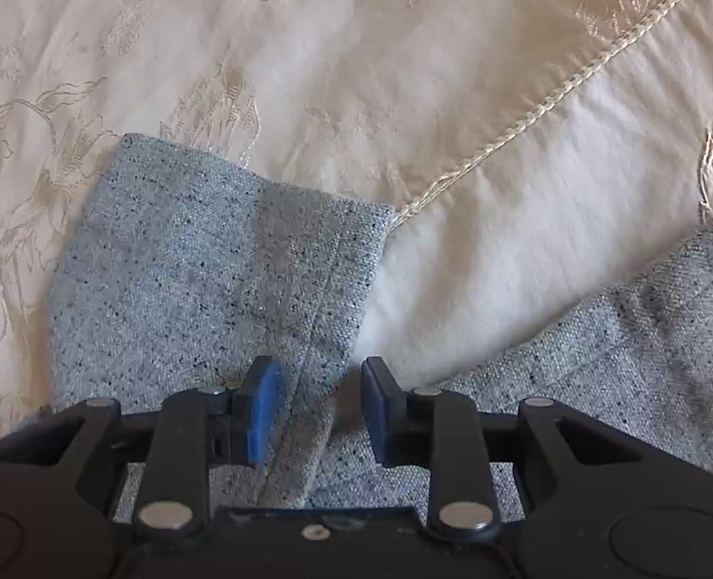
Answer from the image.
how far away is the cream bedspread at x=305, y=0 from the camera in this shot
~192 millimetres
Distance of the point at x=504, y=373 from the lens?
~151 millimetres
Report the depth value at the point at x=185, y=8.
~208 millimetres
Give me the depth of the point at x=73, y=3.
~232 millimetres
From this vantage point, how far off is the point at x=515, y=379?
~151 millimetres
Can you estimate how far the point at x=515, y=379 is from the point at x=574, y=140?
~82 millimetres
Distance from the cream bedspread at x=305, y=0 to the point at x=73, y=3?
~157 millimetres
